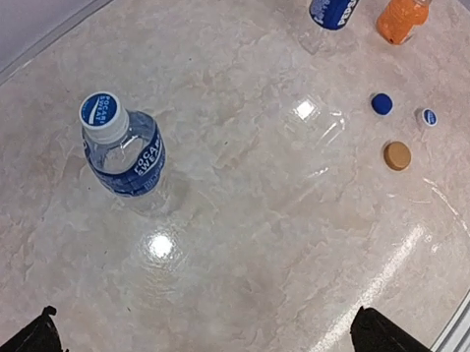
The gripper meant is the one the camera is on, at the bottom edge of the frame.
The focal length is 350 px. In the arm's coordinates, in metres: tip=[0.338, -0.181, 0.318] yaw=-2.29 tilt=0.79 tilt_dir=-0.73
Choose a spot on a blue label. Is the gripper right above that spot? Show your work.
Blue label: pixel (332, 6)
Where the gripper would land: (203, 295)
Error right in the image ≈ 0.164 m
Error up in the image ≈ 0.321 m
Image right, in the arm's axes = (cos(yaw), sin(yaw)) = (cos(-2.29), sin(-2.29)) = (-0.659, -0.752)
Image up, in the arm's axes = (-sin(yaw), cos(yaw)) = (0.752, -0.659)
Move = error right × image right + error up × image up = 0.164 × (-0.659, -0.752) + 0.321 × (0.752, -0.659) = (0.133, -0.335) m
New position = tip + move = (0.338, -0.181) + (0.133, -0.335) = (0.471, -0.516) m
Length of the move = √(0.133² + (-0.335)²) = 0.360 m
Lined up (within 0.02 m)? 0.360 ≥ 0.02, so no
